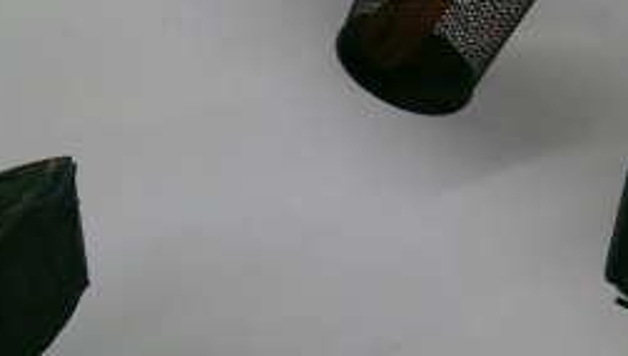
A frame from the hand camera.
**Which has the larger depth value, the cup at pixel (444, 1) or the spot at pixel (88, 349)?
A. the spot at pixel (88, 349) B. the cup at pixel (444, 1)**
B.

**What is the distance between the camera and the spot at pixel (38, 38)?
A. 7.3 centimeters B. 10.8 centimeters C. 23.5 centimeters D. 15.9 centimeters**
C.

**Estimate how far from the lens the spot at pixel (357, 207) is.
A. 3.8 centimeters B. 12.5 centimeters C. 22.7 centimeters D. 6.9 centimeters**
C.

**How long would a straight line from the cup at pixel (444, 1) to the spot at pixel (272, 128) be?
A. 5.1 centimeters B. 34.1 centimeters C. 9.6 centimeters D. 18.1 centimeters**
C.

